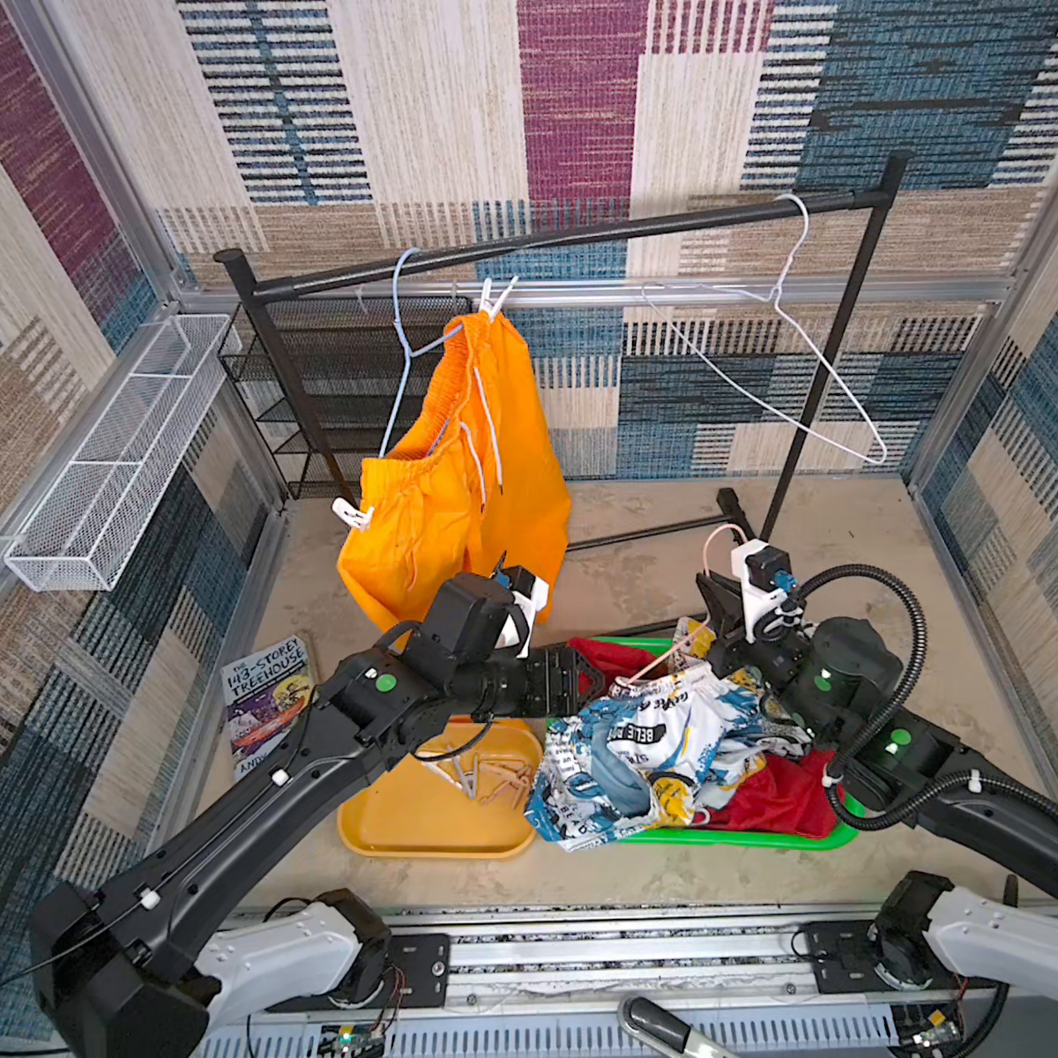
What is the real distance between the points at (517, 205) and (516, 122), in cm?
10.1
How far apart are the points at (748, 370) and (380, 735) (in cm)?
86.1
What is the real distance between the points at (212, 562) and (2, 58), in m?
0.646
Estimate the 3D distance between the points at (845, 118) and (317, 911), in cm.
104.7
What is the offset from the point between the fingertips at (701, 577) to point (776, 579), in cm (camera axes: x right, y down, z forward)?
3.9, -0.3, -13.8
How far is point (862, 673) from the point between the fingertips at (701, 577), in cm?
22.7
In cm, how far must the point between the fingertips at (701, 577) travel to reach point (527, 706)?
23.3
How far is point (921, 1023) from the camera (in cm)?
71.6
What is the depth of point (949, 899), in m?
0.647
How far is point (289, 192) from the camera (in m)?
0.856
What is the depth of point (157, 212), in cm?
87.3
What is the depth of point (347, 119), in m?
0.793
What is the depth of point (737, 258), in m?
0.947
